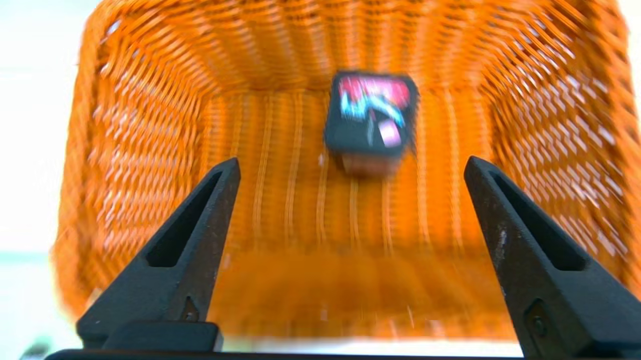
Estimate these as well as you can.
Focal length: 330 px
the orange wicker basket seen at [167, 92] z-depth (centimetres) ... 24.0
